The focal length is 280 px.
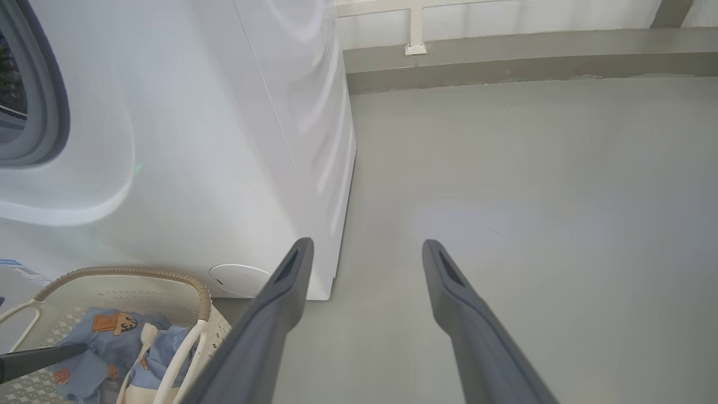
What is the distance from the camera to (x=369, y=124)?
79.6 centimetres

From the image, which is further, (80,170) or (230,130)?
(80,170)

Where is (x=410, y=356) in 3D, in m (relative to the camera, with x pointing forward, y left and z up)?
(0.364, -0.068, -0.203)

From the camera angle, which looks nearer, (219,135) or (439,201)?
(219,135)

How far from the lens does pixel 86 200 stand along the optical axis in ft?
1.011

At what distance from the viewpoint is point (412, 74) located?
2.904 ft

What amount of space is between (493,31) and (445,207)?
2.670 feet

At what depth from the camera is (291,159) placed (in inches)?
11.21

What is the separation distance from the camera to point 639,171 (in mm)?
530

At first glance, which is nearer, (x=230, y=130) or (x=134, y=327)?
(x=230, y=130)

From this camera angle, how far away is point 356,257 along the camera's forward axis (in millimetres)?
484

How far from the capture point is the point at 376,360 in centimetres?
36.6

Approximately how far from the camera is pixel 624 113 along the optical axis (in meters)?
0.667

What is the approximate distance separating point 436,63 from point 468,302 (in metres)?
0.938

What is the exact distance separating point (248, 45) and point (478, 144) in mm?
583

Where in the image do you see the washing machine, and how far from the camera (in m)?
(224, 139), 0.212 m

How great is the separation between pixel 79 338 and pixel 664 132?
43.56 inches

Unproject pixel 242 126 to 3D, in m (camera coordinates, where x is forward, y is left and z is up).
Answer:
(0.205, 0.086, 0.055)
